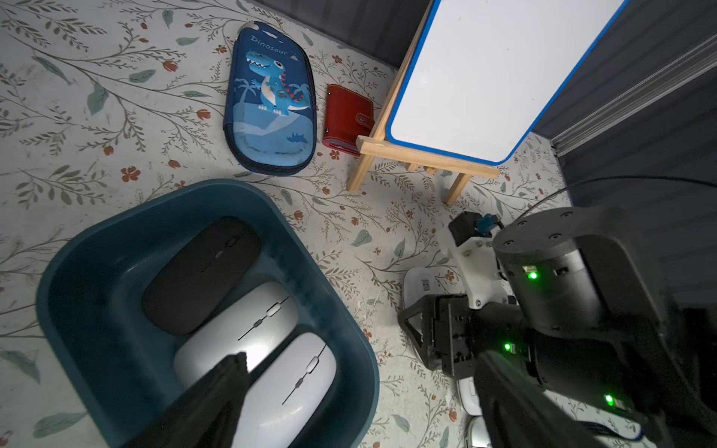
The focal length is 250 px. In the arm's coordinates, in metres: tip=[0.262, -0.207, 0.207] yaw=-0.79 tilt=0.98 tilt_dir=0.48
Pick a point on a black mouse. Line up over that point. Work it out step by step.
Black mouse: pixel (205, 269)
Going straight down, the gripper lands at: (285, 358)
Error right in the picture ≈ -0.081 m
Error up in the picture ≈ 0.068 m
Picture right, in the arm's axes = (cos(yaw), sin(yaw)) = (cos(-0.79), sin(-0.79)) = (0.704, -0.710)
Picture up, in the arm's axes = (-sin(yaw), cos(yaw)) = (0.710, 0.704)
Move = error right × picture right + error up × picture up = -0.081 × (0.704, -0.710) + 0.068 × (0.710, 0.704) = (-0.009, 0.105) m
Goal = tip + move = (0.262, -0.207) + (-0.009, 0.105) = (0.253, -0.102) m
Distance to move = √((-0.009)² + 0.105²) = 0.105 m
Lined up before moving (within 0.02 m)? 0.105 ≥ 0.02, so no
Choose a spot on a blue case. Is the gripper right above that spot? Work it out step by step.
Blue case: pixel (270, 114)
Going straight down, the gripper lands at: (285, 358)
Error right in the picture ≈ -0.052 m
Error up in the picture ≈ 0.253 m
Picture right, in the arm's axes = (cos(yaw), sin(yaw)) = (cos(-0.79), sin(-0.79)) = (0.704, -0.710)
Picture up, in the arm's axes = (-sin(yaw), cos(yaw)) = (0.710, 0.704)
Move = error right × picture right + error up × picture up = -0.052 × (0.704, -0.710) + 0.253 × (0.710, 0.704) = (0.143, 0.215) m
Goal = tip + move = (0.262, -0.207) + (0.143, 0.215) = (0.405, 0.008) m
Distance to move = √(0.143² + 0.215²) = 0.258 m
Lined up (within 0.02 m)? 0.258 ≥ 0.02, so no
